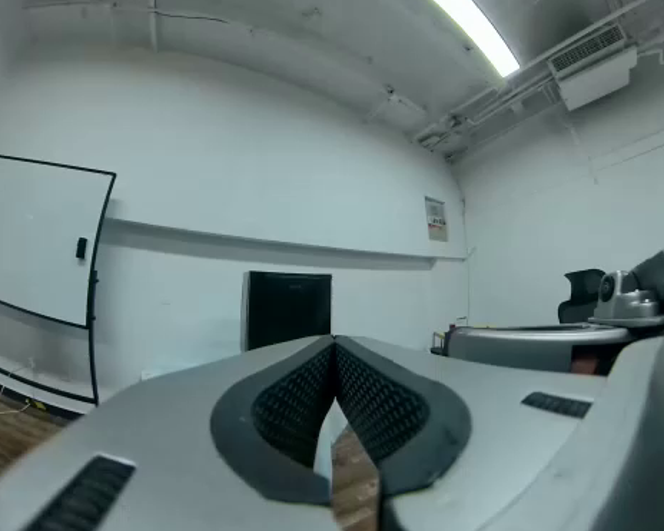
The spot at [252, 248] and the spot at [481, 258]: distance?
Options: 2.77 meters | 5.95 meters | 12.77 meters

2.77 meters

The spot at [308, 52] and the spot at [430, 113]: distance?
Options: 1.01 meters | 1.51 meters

1.51 meters

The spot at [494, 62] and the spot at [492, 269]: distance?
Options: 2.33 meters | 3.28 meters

2.33 meters

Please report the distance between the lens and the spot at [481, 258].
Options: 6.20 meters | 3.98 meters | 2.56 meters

2.56 meters

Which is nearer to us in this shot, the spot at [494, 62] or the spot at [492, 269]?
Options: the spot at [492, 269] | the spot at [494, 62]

the spot at [494, 62]

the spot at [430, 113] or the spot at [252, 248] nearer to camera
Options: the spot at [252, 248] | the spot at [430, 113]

the spot at [252, 248]

